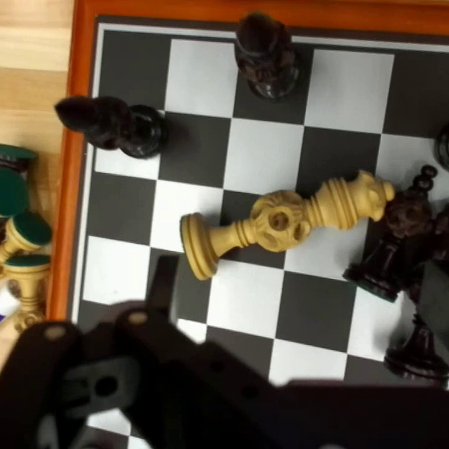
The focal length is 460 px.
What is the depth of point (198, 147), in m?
0.257
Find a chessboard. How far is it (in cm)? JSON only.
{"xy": [389, 85], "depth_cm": 23.2}
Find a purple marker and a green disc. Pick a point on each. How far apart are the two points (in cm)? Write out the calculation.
Purple marker: pixel (1, 304), depth ≈ 29.5 cm
Green disc: pixel (7, 197), depth ≈ 27.3 cm
Offset across the image ≈ 6.9 cm
Depth offset = 29.5 - 27.3 = 2.2 cm
Distance = √(offset across the image² + depth offset²) = √(6.9² + 2.2²) = 7.2 cm
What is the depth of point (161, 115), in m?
0.259
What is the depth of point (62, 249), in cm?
28.2
